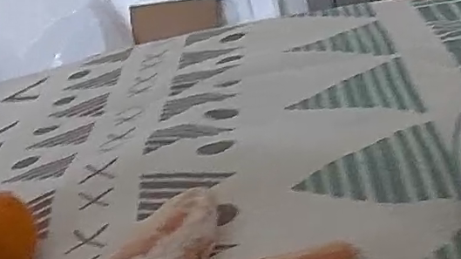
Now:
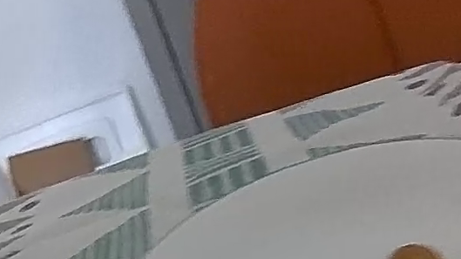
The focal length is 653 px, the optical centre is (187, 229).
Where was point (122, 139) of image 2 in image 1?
[253, 4]
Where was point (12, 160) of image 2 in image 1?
[134, 10]
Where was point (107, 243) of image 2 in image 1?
[361, 86]
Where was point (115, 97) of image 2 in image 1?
out of view
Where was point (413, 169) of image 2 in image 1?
out of view
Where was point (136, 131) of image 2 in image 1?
out of view
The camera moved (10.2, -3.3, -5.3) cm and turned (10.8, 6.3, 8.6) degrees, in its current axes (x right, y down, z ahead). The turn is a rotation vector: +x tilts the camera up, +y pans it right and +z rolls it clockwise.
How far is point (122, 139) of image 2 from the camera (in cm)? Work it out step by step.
Match in image 1: (253, 4)
Lens distortion: too large to triangulate
Estimated depth ~ 180.7 cm
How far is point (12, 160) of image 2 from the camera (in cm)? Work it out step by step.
Match in image 1: (134, 10)
Lens distortion: too large to triangulate
Estimated depth ~ 181.9 cm
